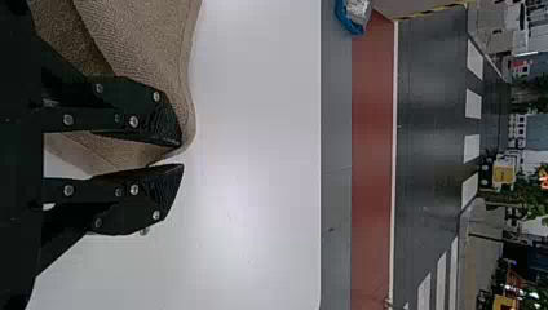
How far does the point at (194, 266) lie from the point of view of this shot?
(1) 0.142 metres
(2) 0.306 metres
(2) 0.306 metres
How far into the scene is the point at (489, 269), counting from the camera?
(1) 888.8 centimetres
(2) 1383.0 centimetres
(1) 888.8 centimetres
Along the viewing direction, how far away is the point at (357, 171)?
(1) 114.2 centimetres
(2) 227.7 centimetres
(2) 227.7 centimetres
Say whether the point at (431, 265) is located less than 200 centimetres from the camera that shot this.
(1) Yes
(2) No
(2) No
